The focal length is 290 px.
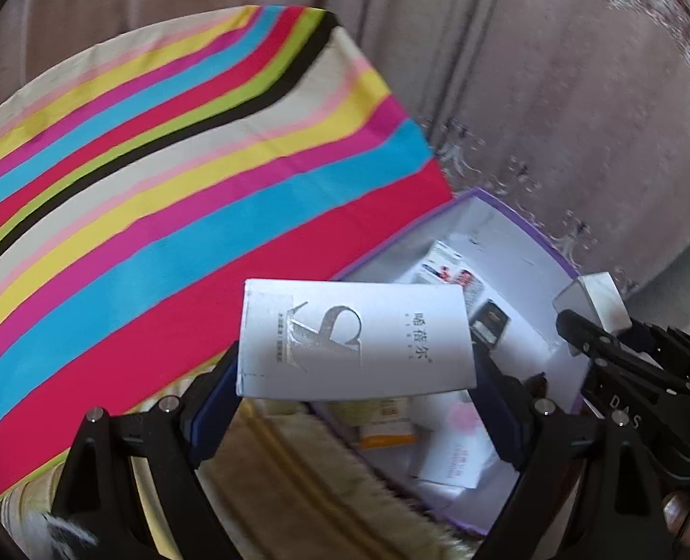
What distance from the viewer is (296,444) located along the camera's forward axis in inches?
5.36

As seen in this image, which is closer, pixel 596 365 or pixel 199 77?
pixel 596 365

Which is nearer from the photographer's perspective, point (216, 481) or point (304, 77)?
point (216, 481)

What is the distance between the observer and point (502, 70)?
2.074 ft

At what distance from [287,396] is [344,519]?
0.076 meters

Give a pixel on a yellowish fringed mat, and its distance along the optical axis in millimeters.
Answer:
(283, 468), 121 millimeters

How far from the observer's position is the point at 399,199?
0.314 meters

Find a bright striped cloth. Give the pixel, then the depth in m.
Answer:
(163, 181), 0.282 m

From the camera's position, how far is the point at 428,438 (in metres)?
0.261

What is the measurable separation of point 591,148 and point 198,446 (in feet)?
3.276

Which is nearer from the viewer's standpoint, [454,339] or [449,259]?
[454,339]

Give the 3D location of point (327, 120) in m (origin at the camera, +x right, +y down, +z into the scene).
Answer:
(-0.028, -0.231, 0.381)

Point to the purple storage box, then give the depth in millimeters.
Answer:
(521,257), 351 millimeters

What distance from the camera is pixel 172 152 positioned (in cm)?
31.3

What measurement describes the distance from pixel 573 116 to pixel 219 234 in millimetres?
939

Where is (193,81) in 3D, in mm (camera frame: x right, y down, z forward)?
(-282, -355, 393)

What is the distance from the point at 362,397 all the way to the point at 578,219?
0.975 meters

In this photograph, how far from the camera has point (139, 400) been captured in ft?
0.537

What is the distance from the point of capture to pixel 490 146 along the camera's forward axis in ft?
2.735

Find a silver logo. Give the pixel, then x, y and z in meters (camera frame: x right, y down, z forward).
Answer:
[354, 339], at (0.003, 0.020, 0.098)

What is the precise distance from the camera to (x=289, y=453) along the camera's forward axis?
12.9 centimetres
